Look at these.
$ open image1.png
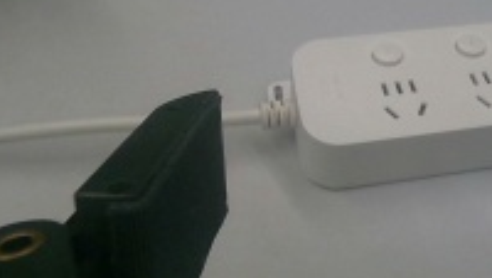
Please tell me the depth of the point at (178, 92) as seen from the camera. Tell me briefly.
28.6 centimeters or so.
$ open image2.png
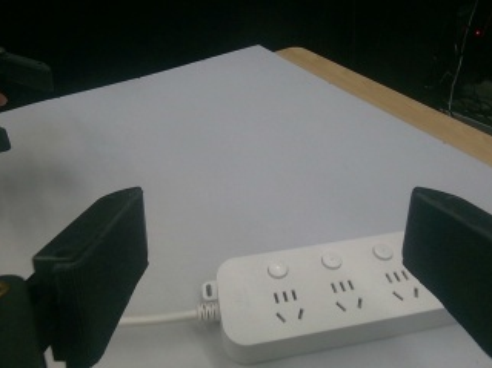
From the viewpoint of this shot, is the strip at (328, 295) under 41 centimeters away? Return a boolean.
true
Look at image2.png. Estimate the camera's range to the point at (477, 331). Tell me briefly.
It's roughly 7.4 centimeters from the lens.
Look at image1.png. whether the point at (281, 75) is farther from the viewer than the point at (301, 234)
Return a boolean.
true
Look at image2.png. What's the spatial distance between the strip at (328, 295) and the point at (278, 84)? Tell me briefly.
38.8 centimeters
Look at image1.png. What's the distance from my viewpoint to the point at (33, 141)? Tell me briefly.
Maybe 27.2 centimeters.
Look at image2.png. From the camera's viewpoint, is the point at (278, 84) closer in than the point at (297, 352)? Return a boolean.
false
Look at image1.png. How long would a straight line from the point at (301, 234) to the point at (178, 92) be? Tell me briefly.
Estimated: 10.5 centimeters.
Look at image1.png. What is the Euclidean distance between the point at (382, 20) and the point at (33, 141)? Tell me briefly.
I get 19.8 centimeters.
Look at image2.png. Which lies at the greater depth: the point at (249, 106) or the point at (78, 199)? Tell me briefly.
The point at (249, 106) sits farther back.
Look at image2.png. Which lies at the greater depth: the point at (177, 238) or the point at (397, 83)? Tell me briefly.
The point at (397, 83), by depth.
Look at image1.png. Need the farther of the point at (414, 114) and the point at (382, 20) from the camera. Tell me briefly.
My answer is the point at (382, 20).
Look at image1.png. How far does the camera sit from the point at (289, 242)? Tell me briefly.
Maybe 22.5 centimeters.
